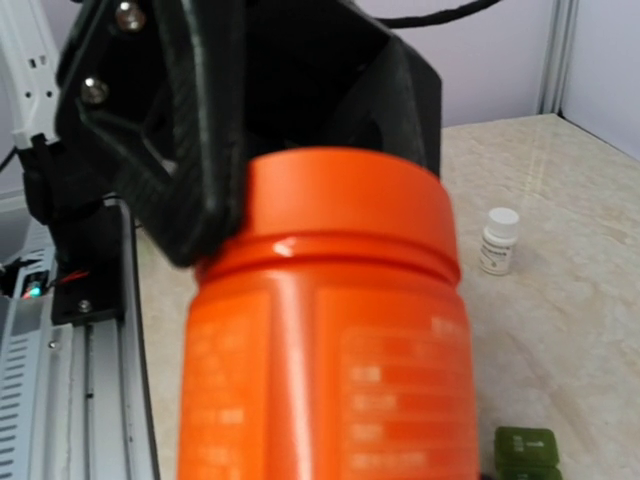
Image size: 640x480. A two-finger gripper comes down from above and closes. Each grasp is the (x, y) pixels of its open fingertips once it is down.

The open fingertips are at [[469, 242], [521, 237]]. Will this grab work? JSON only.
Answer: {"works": true}

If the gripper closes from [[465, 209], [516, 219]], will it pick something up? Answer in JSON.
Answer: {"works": false, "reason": "misses"}

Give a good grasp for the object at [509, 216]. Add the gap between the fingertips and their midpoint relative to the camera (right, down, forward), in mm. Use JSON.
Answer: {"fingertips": [[471, 237], [525, 249]], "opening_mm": 53, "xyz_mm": [176, 3, 473]}

